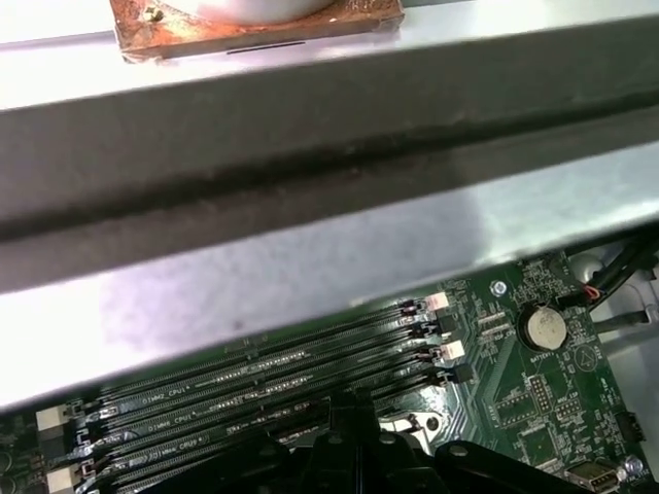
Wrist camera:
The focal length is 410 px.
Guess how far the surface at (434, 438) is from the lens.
172 millimeters.
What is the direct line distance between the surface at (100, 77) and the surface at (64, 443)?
169 millimeters.
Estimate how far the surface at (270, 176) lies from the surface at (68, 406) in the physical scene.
153 millimeters.
